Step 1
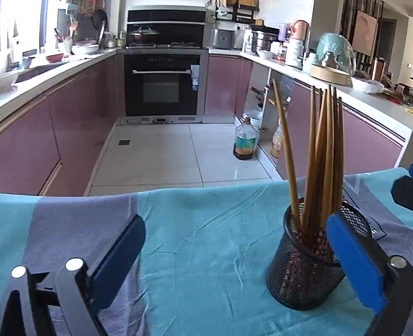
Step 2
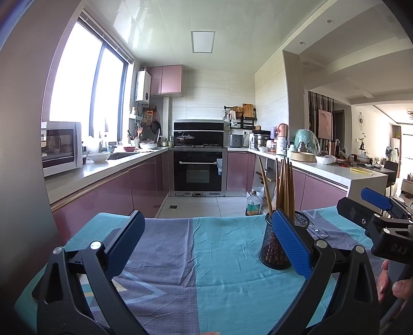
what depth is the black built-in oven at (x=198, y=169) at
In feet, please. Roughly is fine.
8
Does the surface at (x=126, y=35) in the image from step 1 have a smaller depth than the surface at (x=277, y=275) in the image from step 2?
No
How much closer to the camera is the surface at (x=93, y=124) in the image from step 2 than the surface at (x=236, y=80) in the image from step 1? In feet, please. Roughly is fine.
3
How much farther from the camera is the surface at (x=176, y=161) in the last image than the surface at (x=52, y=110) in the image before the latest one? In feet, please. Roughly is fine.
5
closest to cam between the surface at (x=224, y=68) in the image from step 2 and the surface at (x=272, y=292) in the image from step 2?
surface at (x=272, y=292) in the image from step 2
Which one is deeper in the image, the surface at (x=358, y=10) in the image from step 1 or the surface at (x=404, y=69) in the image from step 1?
surface at (x=404, y=69) in the image from step 1
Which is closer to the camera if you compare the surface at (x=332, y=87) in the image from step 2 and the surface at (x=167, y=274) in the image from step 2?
surface at (x=167, y=274) in the image from step 2
